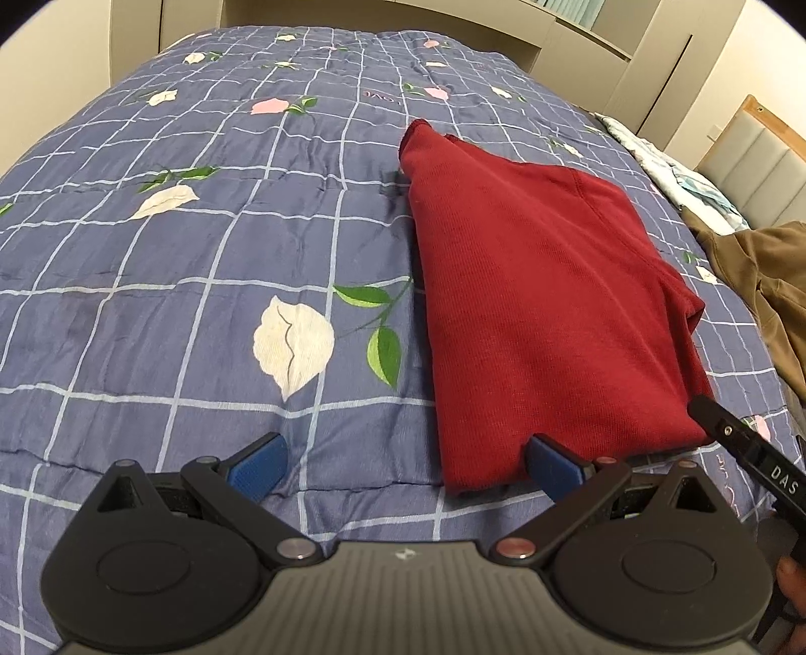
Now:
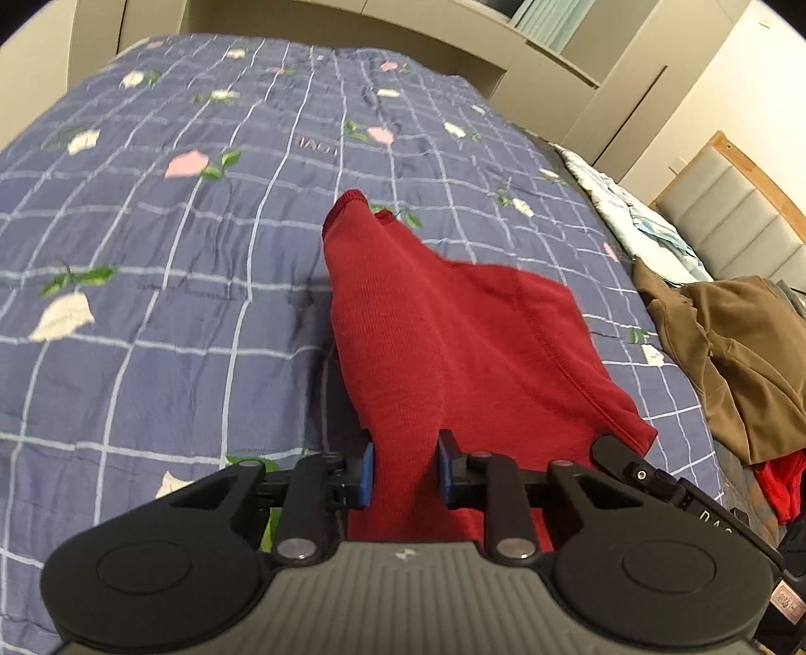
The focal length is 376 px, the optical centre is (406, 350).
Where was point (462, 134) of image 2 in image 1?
[508, 95]
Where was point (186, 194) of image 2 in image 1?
[275, 122]
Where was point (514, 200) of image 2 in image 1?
[564, 145]
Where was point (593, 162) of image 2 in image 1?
[634, 133]
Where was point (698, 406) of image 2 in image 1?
[754, 324]
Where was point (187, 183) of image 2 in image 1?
[274, 117]
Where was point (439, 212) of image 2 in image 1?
[499, 145]
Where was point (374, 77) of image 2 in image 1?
[419, 53]
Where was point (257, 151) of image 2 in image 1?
[331, 99]
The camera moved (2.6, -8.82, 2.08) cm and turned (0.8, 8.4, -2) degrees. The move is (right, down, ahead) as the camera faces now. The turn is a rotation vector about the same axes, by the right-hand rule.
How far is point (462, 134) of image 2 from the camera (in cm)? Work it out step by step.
Same point in image 1: (508, 95)
Lens distortion: too large to triangulate
Estimated depth ≈ 61.2 cm
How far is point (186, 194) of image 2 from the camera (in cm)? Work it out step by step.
Same point in image 1: (275, 122)
Lens distortion: too large to triangulate
Estimated depth ≈ 26.6 cm
